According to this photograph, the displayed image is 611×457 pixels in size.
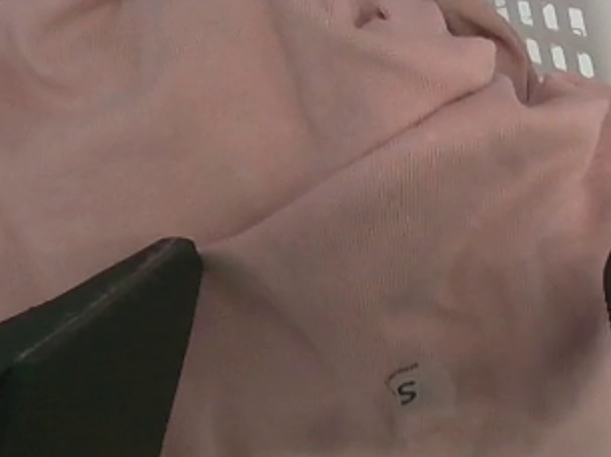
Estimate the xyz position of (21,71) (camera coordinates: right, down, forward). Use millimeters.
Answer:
(-57, -32, 165)

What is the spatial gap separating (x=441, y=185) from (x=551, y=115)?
26mm

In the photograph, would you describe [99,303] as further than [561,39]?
No

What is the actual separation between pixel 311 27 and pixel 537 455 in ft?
0.313

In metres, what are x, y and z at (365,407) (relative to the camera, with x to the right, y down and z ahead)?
(0.012, 0.035, 0.157)

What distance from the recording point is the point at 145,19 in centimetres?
15.7

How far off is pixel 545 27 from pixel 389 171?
0.073 meters

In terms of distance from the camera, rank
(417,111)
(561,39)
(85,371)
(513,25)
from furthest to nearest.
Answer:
(513,25) → (561,39) → (417,111) → (85,371)

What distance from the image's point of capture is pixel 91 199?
16.1cm

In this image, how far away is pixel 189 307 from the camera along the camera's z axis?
6.00 inches

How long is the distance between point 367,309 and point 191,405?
0.136ft

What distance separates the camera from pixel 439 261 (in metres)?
0.145

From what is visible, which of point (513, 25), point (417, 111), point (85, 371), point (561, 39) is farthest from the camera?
point (513, 25)

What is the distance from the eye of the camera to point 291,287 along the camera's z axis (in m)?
0.150

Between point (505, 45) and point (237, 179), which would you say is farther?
point (505, 45)

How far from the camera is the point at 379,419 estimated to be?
15.7cm

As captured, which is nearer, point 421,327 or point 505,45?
point 421,327

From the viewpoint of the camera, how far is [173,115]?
0.153m

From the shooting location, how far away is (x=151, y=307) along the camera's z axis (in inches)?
5.22

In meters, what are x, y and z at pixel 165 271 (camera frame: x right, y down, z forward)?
(-0.023, 0.007, 0.139)

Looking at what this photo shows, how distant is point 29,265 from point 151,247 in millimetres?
37

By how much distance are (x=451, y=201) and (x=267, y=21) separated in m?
0.050

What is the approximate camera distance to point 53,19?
0.161m
